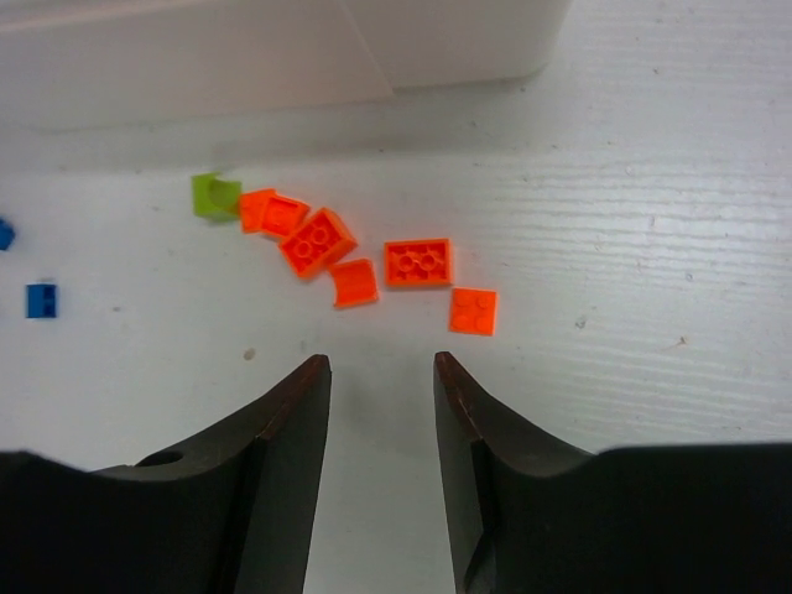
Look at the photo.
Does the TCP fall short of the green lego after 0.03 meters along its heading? yes
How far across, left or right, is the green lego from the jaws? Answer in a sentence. To be in line with the green lego, the fingertips should slide 0.068 meters left.
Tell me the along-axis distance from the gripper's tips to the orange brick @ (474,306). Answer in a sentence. Only counting the approach direction, the orange brick @ (474,306) is forward of the fingertip plane by 0.031 meters.
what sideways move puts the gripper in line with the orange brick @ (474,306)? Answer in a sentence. The side-to-side move that centers the gripper on the orange brick @ (474,306) is 0.033 meters right.
